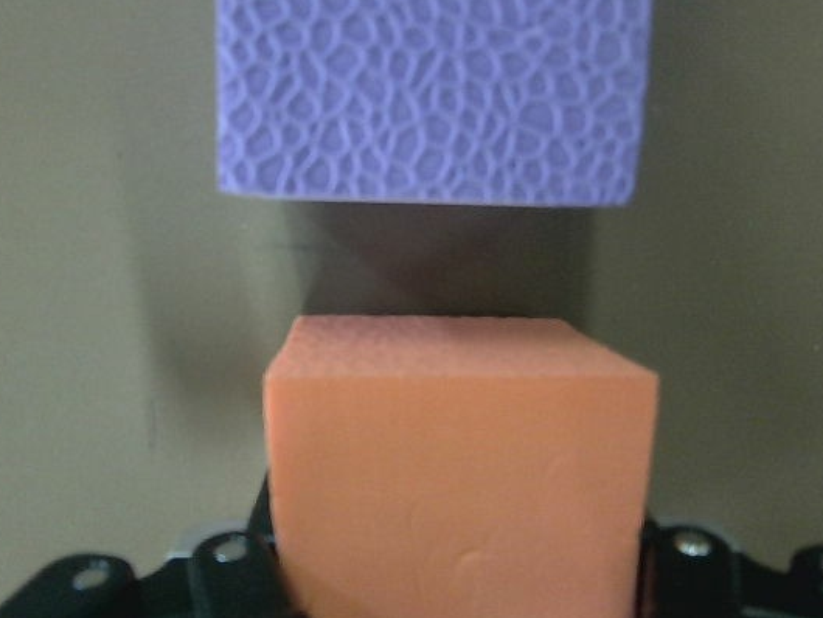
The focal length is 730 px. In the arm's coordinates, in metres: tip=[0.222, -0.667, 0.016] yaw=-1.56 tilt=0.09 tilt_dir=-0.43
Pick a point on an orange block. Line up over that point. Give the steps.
Orange block: pixel (461, 458)
Going straight down, the gripper lands at: (438, 477)
Gap right in the picture: about -0.002 m
Gap up in the picture: about 0.022 m
Picture right, in the arm's axes = (cos(yaw), sin(yaw)) = (cos(-1.56), sin(-1.56)) = (0.011, -1.000)
Picture up, in the arm's axes = (-sin(yaw), cos(yaw)) = (1.000, 0.011)
Move = gap right * picture right + gap up * picture up = -0.002 * (0.011, -1.000) + 0.022 * (1.000, 0.011) = (0.022, 0.002) m
New position = tip + move = (0.222, -0.667) + (0.022, 0.002) = (0.244, -0.665) m
Length of the move = sqrt(0.022^2 + 0.002^2) = 0.022 m
Already lined up (within 0.02 m)? 0.022 >= 0.02, so no
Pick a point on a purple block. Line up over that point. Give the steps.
Purple block: pixel (430, 67)
Going straight down, the gripper lands at: (438, 477)
Gap right in the picture: about -0.005 m
Gap up in the picture: about 0.077 m
Picture right, in the arm's axes = (cos(yaw), sin(yaw)) = (cos(-1.56), sin(-1.56)) = (0.011, -1.000)
Picture up, in the arm's axes = (-sin(yaw), cos(yaw)) = (1.000, 0.011)
Move = gap right * picture right + gap up * picture up = -0.005 * (0.011, -1.000) + 0.077 * (1.000, 0.011) = (0.077, 0.006) m
New position = tip + move = (0.222, -0.667) + (0.077, 0.006) = (0.299, -0.661) m
Length of the move = sqrt(0.077^2 + 0.006^2) = 0.077 m
Already lined up (within 0.02 m)? 0.077 >= 0.02, so no
